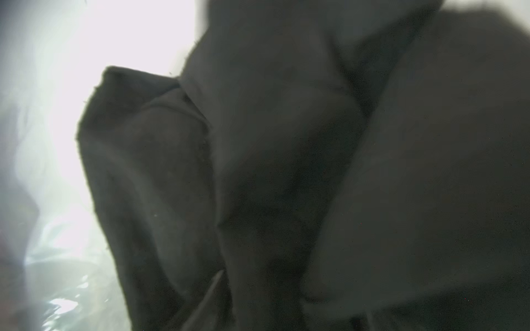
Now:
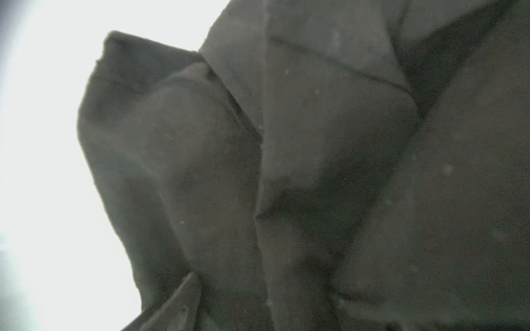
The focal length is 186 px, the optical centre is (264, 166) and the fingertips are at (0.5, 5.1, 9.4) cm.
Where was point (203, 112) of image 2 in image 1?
[180, 124]
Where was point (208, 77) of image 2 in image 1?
[184, 99]
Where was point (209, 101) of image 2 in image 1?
[184, 116]
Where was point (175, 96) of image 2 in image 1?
[157, 114]
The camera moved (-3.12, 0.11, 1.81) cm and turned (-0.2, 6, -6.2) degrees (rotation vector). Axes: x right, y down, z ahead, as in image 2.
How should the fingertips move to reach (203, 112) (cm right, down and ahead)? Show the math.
Same point in image 1: (180, 124)
Lens distortion: small
Without the rotation = (180, 124) rotated by (0.2, -6, 6.2) degrees = (161, 111)
Shift in x = 161 - 203 = -42 px
Pixels from centre = 161 - 264 = -103 px
Depth = (focal length · move right - pixels from centre · move ahead) / shift = (186 · (-3.12) - (-103) · 1.81) / (-42) = (-580.32 - (-186.43)) / (-42) = -393.89 / (-42) = 9.4 cm
Right of the camera = (x - centre x) · depth / focal length = (203 - 264) · 9.4 / 186 = -3.1 cm
Down from the camera = (y - centre y) · depth / focal length = (112 - 166) · 9.4 / 186 = -2.7 cm
Offset = (right, down, depth) - fingertips = (-3.1, -2.7, 9.4) - (0.5, 5.1, 9.4) = (-3.6, -7.8, 0.0) cm
Would closing now pinch that exact spot? no
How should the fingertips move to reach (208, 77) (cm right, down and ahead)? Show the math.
Same point in image 1: (184, 99)
Lens distortion: small
Without the rotation = (184, 99) rotated by (0.2, -6, 6.2) degrees = (168, 85)
Shift in x = 168 - 208 = -40 px
Pixels from centre = 168 - 264 = -96 px
Depth = (focal length · move right - pixels from centre · move ahead) / shift = (186 · (-3.12) - (-96) · 1.81) / (-40) = (-580.32 - (-173.76)) / (-40) = -406.56 / (-40) = 10.2 cm
Right of the camera ≈ -3.1 cm
Down from the camera ≈ -4.5 cm
Offset = (right, down, depth) - fingertips = (-3.1, -4.5, 10.2) - (0.5, 5.1, 9.4) = (-3.6, -9.6, 0.8) cm
Would closing now pinch that exact spot? no
